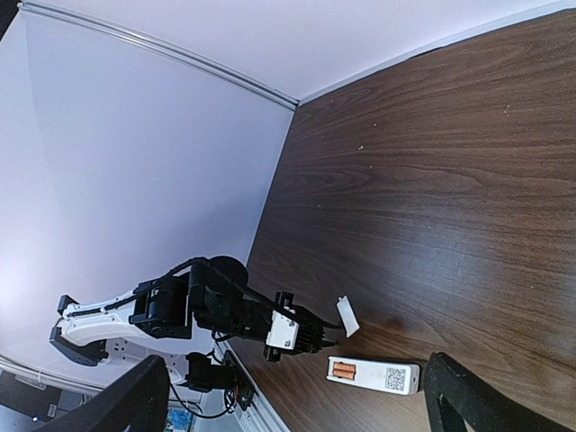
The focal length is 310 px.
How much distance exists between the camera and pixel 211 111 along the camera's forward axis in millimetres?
807

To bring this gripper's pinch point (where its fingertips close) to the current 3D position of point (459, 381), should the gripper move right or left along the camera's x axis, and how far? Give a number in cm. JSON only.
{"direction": "right", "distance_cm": 4.7}

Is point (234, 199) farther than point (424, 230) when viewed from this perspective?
Yes

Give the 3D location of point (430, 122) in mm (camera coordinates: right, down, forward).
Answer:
(202, -133, 402)

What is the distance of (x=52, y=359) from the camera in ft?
2.053

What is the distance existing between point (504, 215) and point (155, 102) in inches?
31.99

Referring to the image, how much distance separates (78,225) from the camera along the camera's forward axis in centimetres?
66.4

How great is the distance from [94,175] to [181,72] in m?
0.369

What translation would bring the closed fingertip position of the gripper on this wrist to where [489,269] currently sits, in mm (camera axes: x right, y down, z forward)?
(205, 4, 180)

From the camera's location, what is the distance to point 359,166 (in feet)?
1.720

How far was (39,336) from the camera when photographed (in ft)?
1.998

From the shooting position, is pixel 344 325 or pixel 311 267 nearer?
pixel 344 325

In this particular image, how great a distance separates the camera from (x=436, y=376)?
84 millimetres

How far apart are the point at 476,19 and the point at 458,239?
34.4 cm

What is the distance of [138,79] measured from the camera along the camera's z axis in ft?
2.306

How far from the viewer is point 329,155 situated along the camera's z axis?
61.9 cm

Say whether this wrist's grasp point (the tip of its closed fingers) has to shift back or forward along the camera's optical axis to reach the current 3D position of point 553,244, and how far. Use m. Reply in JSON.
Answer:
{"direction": "forward", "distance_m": 0.124}

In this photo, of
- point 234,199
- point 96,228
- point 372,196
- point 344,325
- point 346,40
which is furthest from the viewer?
point 234,199

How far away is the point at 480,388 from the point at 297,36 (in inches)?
26.03

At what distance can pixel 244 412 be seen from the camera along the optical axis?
591 millimetres

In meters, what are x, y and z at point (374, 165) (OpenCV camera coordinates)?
(0.136, -0.081, 0.487)

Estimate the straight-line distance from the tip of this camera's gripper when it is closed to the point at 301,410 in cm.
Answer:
45.0

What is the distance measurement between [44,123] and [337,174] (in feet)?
2.489

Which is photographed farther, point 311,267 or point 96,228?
point 96,228

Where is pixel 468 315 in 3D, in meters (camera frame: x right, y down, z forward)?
(0.187, 0.108, 0.276)

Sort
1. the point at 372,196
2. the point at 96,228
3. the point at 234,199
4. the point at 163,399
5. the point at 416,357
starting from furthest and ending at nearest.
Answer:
the point at 234,199 → the point at 96,228 → the point at 372,196 → the point at 416,357 → the point at 163,399

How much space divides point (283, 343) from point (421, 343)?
0.537 ft
